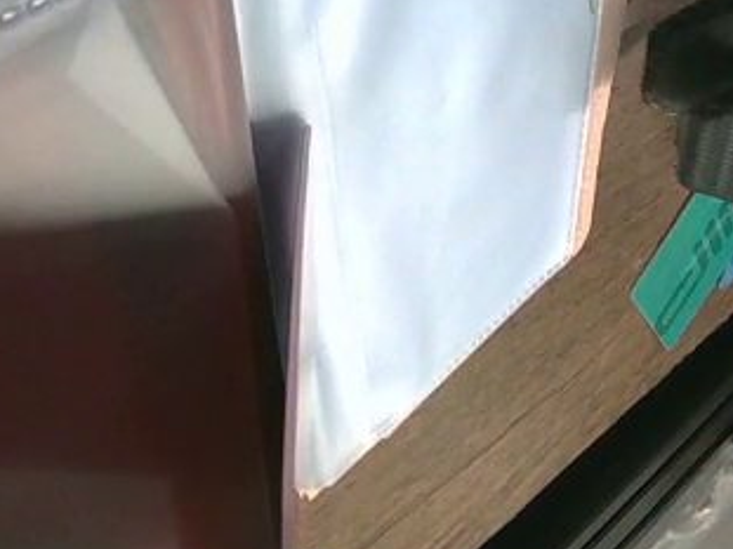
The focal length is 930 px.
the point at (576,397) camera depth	0.23 m
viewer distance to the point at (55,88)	0.06 m
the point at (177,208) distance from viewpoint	0.08 m
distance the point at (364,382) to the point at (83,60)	0.08 m
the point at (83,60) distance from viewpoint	0.07 m
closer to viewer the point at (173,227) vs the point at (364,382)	the point at (173,227)
